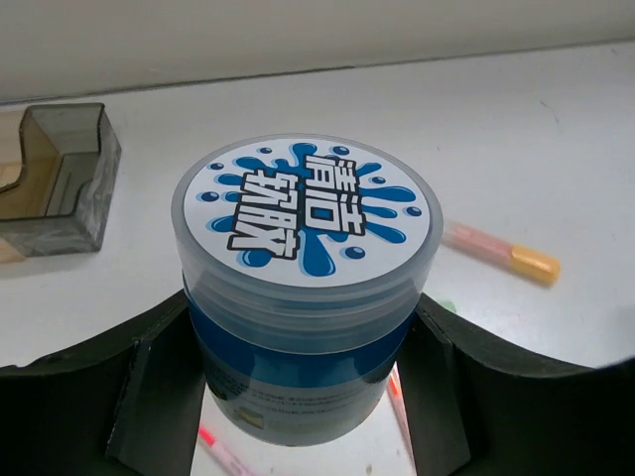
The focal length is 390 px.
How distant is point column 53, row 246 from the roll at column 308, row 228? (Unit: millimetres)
I'd say 395 mm.
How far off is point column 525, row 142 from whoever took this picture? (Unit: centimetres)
Somewhere near 45.9 cm.
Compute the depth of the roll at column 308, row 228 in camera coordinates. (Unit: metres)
The depth is 0.084 m.
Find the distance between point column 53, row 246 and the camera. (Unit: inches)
15.0 in from the camera.
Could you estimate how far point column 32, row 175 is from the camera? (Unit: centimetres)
Somewhere near 41.3 cm.
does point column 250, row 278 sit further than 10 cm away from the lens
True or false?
false
